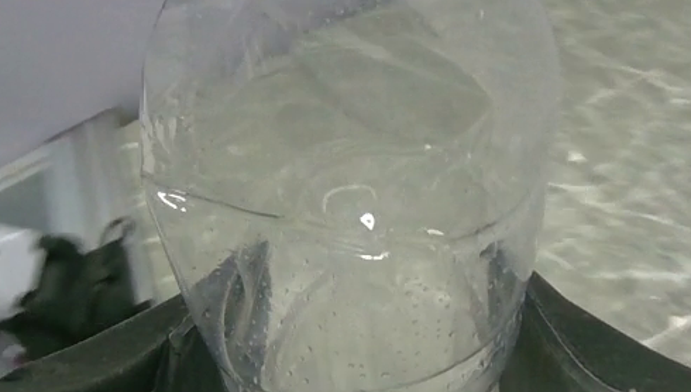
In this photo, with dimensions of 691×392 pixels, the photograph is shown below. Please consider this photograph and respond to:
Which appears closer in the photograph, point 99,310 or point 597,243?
point 597,243

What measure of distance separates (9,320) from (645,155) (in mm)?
557

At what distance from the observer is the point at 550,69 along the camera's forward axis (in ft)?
2.056

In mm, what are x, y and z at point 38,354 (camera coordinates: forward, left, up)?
(524, 248, -129)

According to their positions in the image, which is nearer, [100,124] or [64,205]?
[64,205]

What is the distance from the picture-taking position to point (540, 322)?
0.095m

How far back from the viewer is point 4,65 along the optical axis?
700 mm

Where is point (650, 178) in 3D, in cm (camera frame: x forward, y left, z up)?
(53.5, -28.0, 1.6)

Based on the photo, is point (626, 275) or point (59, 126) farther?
point (59, 126)

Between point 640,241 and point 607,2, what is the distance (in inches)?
11.47

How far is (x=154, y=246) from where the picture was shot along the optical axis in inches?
26.31

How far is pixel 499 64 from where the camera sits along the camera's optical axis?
2.112ft

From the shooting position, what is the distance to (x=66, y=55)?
715 millimetres

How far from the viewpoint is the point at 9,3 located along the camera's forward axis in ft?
2.125

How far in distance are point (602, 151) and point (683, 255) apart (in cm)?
12.3

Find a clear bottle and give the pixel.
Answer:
(353, 131)

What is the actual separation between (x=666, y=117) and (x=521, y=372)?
1.787 ft

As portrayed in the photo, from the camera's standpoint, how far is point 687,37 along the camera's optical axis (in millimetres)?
595
